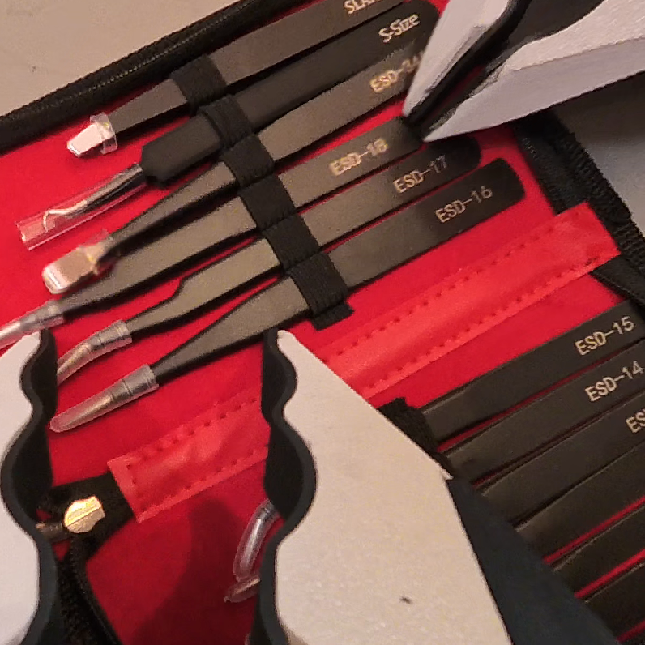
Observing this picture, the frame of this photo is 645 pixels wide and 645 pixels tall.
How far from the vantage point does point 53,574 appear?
6.9 centimetres

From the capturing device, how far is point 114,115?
0.514ft

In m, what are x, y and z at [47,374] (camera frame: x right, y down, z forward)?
(-0.054, 0.010, 0.117)

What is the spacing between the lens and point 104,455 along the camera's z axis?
0.139 m

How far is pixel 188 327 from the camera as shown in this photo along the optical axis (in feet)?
0.503

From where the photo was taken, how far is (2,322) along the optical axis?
0.458 ft

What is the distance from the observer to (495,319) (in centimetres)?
17.4

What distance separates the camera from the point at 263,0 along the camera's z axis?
17.4 cm

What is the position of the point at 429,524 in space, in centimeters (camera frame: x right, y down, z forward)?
(1.2, 2.7, 8.8)

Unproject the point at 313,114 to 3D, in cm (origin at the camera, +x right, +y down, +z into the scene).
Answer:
(-0.6, -4.9, 17.1)

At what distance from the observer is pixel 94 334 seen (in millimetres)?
142

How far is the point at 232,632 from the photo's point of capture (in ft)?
0.447
